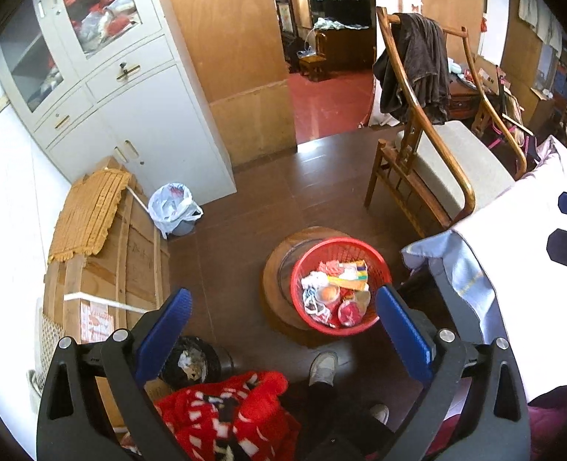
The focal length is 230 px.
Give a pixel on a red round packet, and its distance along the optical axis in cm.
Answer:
(349, 314), 43.6 cm

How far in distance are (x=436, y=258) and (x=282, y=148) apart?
1.535 metres

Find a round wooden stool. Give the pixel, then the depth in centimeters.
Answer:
[274, 282], 63.4 centimeters

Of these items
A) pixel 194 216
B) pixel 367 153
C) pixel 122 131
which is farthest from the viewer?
pixel 367 153

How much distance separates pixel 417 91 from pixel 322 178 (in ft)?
2.635

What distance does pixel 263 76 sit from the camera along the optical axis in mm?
1148

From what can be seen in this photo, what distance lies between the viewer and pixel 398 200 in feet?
2.775

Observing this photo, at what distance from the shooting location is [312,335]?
22.67 inches

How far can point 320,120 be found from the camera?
197.1 cm

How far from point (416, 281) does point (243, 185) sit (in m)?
1.184

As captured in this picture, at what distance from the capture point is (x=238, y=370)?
838 millimetres

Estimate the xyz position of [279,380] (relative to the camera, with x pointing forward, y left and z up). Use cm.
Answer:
(40.0, 0.8, -31.2)

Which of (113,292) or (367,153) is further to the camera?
(367,153)

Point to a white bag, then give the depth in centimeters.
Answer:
(173, 208), 113.2 centimeters

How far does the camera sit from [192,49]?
33.63 inches

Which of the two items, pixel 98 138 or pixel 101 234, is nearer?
pixel 101 234

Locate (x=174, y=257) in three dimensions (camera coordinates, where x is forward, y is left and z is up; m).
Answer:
(1.163, 0.608, -0.152)

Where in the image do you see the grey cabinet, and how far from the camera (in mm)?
[147,108], 734 mm

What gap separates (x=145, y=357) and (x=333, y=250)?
472 mm

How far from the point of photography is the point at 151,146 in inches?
35.12

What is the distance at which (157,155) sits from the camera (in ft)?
3.101

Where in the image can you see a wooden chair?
[450,171]

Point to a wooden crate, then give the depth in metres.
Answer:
[99, 268], 0.568 metres
